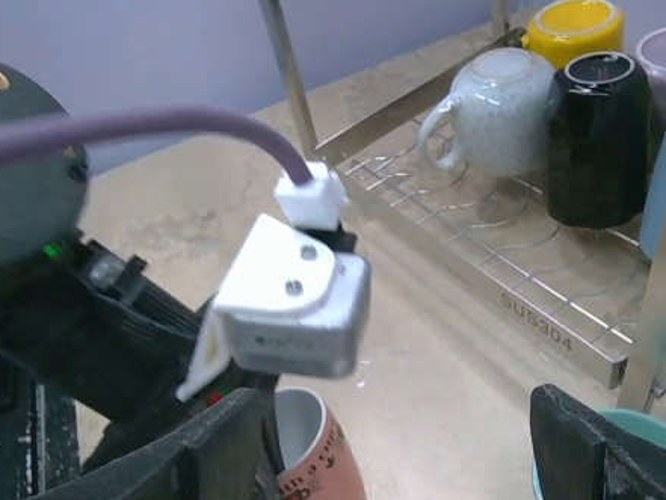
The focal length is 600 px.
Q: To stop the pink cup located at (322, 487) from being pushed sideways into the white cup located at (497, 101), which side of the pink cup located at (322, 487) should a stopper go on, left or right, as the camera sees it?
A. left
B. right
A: B
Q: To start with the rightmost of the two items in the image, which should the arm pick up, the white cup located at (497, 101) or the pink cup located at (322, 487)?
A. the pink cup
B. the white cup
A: B
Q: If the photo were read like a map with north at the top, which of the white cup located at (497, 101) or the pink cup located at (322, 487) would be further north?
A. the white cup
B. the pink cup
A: A
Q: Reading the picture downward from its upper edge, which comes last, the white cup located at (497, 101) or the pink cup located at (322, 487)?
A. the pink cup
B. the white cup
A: A
